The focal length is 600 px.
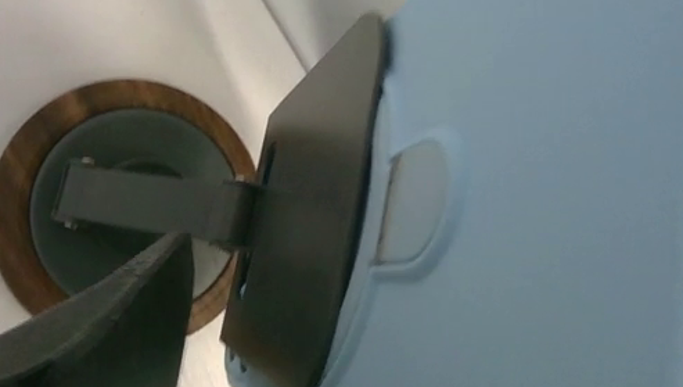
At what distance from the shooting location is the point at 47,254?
0.603 feet

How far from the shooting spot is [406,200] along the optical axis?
0.311 feet

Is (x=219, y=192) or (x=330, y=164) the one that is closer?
(x=330, y=164)

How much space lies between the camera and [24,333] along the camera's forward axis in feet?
0.276

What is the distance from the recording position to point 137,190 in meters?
0.169

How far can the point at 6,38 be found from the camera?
0.622 feet

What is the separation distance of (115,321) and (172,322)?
0.034 m

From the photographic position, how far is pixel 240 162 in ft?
0.737

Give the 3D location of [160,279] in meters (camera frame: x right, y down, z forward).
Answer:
(-0.035, 0.016, 0.114)

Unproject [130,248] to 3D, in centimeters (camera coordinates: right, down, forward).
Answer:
(-7.0, 1.8, 19.7)

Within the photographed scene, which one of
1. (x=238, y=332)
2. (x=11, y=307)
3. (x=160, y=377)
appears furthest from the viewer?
(x=11, y=307)

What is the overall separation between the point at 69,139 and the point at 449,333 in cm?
15.4

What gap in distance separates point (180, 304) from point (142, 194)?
0.050 metres

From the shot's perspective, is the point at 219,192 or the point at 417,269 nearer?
the point at 417,269

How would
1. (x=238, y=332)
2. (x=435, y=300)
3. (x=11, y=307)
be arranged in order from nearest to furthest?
(x=435, y=300), (x=238, y=332), (x=11, y=307)

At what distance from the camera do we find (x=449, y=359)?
81mm

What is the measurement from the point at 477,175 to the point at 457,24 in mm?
27

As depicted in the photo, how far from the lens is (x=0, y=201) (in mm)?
181

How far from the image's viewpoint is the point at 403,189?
0.314 feet

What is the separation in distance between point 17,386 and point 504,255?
2.25 inches

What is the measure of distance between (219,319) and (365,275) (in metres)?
0.135

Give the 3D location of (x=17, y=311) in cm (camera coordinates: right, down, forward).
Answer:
(-10.3, 3.8, 18.7)

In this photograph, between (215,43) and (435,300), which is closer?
(435,300)
